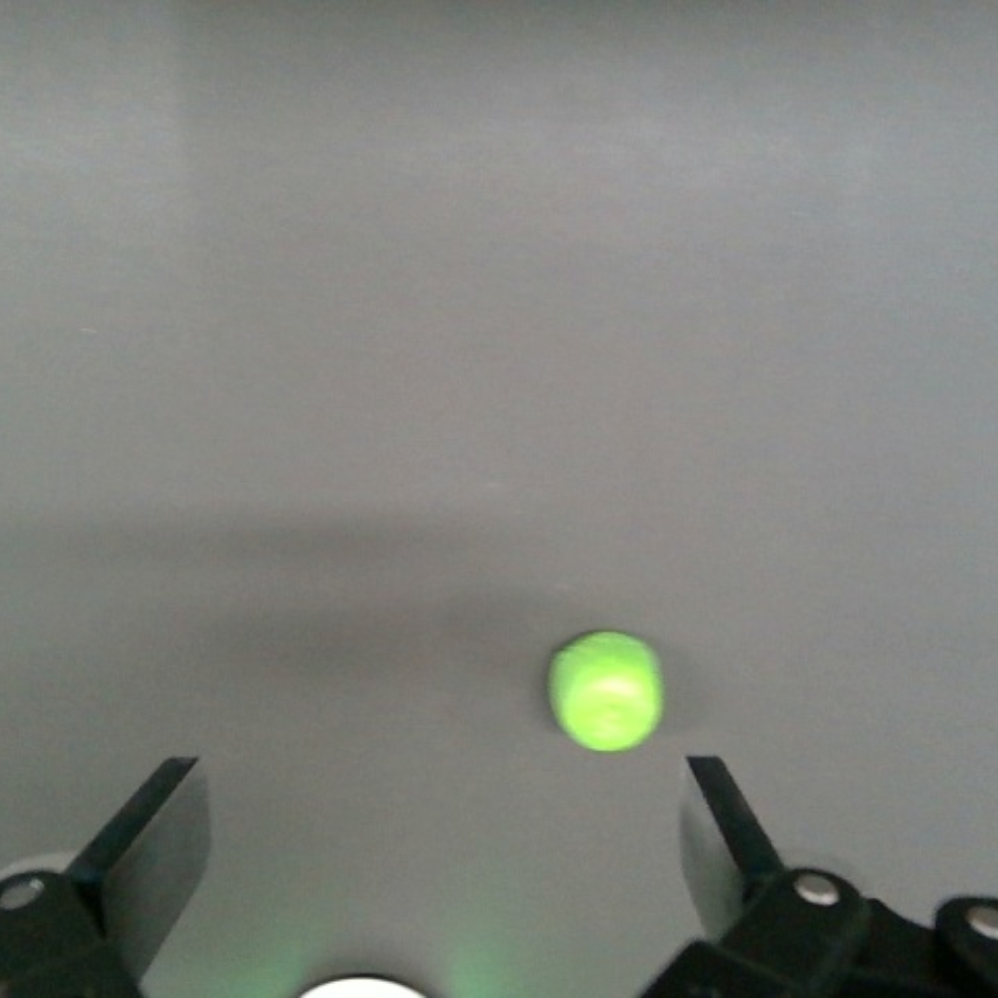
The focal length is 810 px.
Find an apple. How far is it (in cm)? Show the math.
Location: (603, 691)
Opposite edges: (606, 631), (606, 751)
Span in the image = 751 - 631 = 120 px
Real span ≈ 8.3 cm
Distance from the camera = focal length * real span / span in the image = 810 * 8.3 / 120 = 56.0 cm
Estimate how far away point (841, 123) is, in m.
0.49
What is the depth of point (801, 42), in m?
0.48
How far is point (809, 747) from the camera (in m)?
0.60
